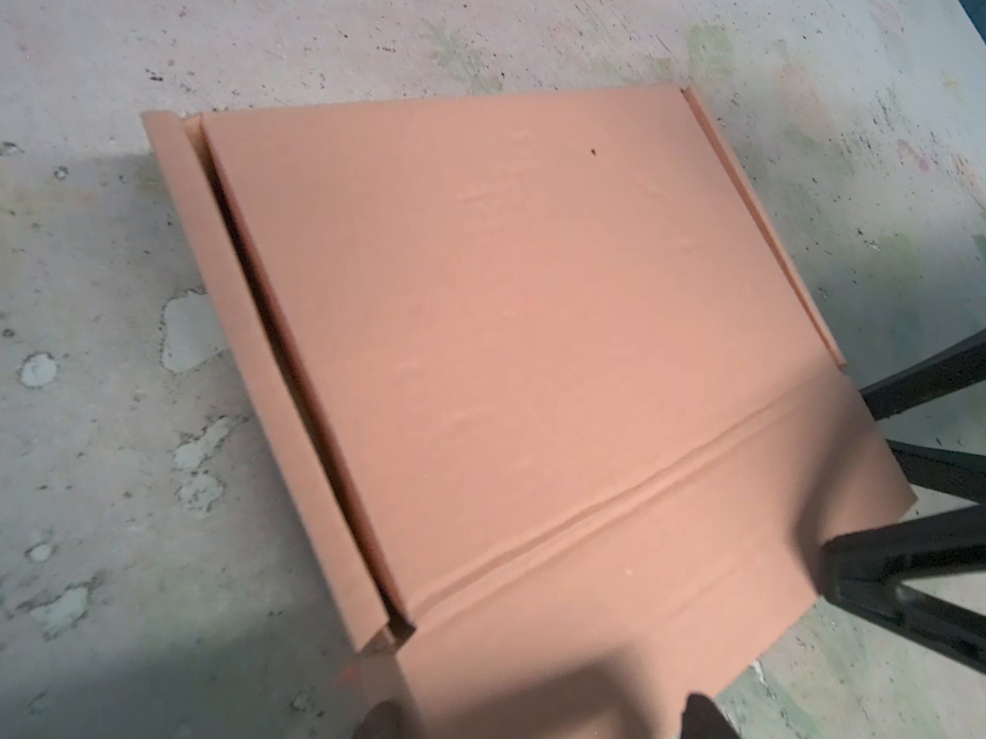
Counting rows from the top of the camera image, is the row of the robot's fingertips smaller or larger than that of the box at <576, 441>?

Larger

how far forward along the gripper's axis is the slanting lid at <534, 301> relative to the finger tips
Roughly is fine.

6 centimetres

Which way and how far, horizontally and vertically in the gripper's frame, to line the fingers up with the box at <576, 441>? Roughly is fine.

Right: 1 centimetre; up: 3 centimetres

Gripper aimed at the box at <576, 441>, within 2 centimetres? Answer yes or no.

No

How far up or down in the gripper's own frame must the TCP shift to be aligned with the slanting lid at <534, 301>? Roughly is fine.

Up: 5 centimetres

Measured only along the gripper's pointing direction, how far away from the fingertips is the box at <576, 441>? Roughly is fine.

4 centimetres

